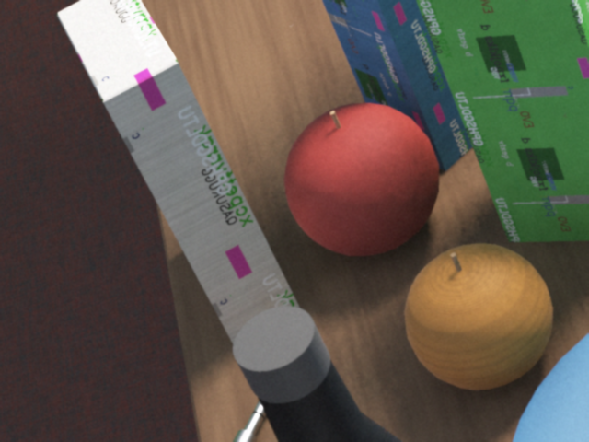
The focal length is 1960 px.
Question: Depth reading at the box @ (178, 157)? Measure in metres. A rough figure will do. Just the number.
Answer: 0.95

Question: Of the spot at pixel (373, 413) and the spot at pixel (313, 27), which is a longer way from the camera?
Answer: spot at pixel (313, 27)

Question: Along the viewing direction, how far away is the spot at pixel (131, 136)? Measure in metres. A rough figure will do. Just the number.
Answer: 0.93

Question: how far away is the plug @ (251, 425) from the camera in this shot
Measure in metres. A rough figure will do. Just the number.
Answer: 0.97

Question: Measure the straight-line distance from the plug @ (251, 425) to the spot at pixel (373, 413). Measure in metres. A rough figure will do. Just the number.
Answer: 0.06

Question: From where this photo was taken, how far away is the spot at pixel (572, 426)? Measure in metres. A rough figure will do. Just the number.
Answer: 0.89

